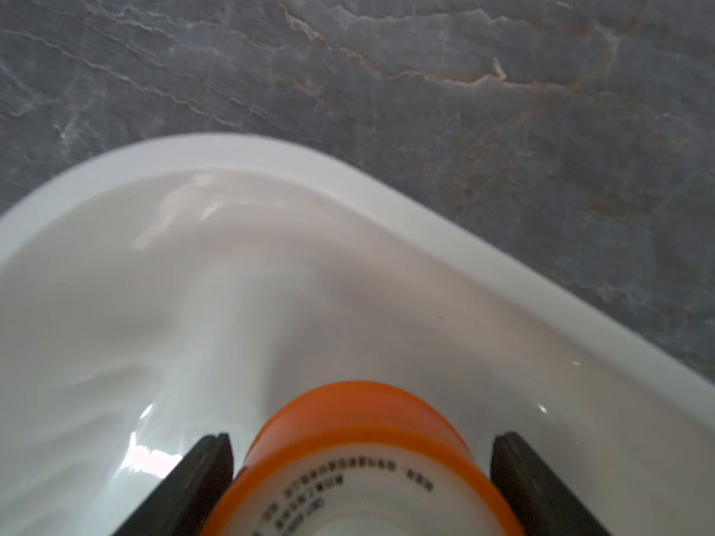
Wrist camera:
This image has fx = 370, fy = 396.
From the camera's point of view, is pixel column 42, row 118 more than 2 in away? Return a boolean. True
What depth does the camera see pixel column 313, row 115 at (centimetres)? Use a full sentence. Along the camera's viewing axis, pixel column 313, row 115 is 12.2 cm out.
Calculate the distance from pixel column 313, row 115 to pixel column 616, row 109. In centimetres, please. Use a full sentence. The distance of pixel column 313, row 115 from pixel column 616, row 109 is about 10.3 cm.
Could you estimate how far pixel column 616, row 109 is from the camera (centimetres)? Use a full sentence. Relative to the camera, pixel column 616, row 109 sits at a depth of 12.1 cm.
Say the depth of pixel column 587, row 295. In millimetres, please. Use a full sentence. The distance from the camera to pixel column 587, row 295 is 120 mm.
